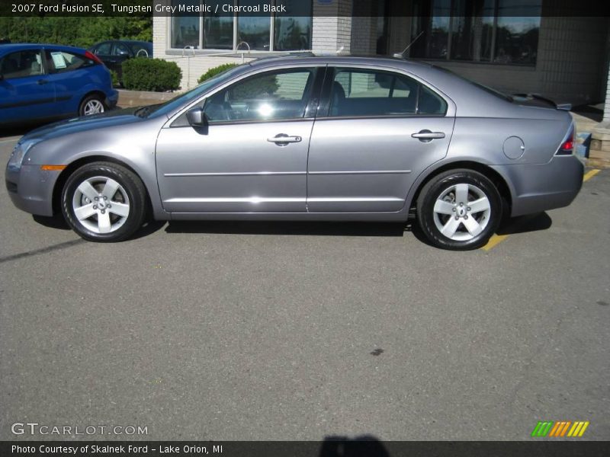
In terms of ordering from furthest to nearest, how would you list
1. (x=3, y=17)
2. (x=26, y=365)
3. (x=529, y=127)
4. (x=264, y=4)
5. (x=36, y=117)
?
(x=3, y=17), (x=264, y=4), (x=36, y=117), (x=529, y=127), (x=26, y=365)

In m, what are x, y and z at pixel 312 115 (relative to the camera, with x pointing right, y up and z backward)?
(0.06, 0.98, -6.08)

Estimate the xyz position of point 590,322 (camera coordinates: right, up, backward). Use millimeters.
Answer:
(1924, -635, -4746)

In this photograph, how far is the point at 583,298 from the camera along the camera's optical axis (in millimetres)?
5184

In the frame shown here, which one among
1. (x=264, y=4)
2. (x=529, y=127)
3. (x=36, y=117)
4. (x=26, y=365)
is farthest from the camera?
(x=264, y=4)

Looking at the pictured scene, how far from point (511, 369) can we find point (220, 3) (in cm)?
1500

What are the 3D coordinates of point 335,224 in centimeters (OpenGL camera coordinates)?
(31, 4, -700)

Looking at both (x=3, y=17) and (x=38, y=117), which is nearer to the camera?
(x=38, y=117)

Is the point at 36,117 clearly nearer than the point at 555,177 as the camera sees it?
No

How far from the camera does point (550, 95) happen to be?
1541 centimetres

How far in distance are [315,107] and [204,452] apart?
3544 mm

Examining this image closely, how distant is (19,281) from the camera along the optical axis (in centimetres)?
536

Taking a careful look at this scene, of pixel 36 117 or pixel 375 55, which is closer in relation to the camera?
pixel 375 55

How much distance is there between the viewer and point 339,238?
6.54 metres

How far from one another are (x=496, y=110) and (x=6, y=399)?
4.45 metres

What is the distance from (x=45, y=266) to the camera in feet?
18.7

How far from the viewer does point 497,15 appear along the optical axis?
1622cm

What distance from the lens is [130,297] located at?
5078mm

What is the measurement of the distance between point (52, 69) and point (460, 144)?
857cm

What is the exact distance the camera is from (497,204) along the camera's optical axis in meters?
6.07

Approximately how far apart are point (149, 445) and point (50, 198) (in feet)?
11.4

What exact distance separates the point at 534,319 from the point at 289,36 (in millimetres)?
13207

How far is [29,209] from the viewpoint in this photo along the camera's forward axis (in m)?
6.32
